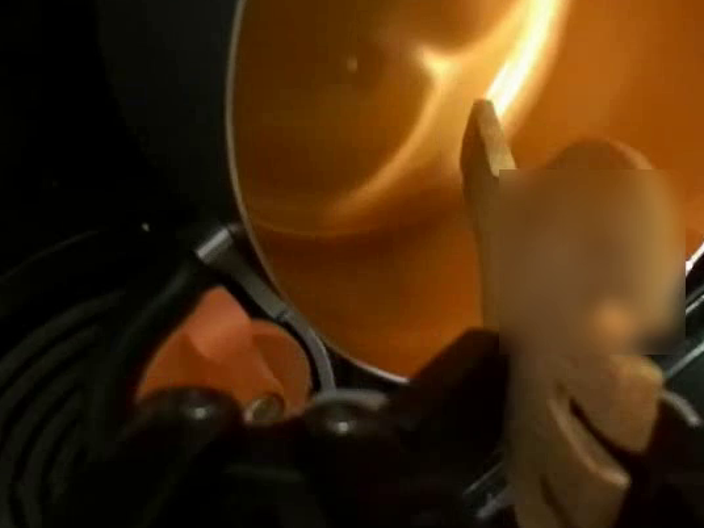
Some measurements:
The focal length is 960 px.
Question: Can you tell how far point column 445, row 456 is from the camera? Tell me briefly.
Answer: About 12.3cm.

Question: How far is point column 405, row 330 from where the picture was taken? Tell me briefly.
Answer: 35.5cm.

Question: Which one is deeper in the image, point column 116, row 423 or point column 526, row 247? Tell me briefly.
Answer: The more distant is point column 116, row 423.

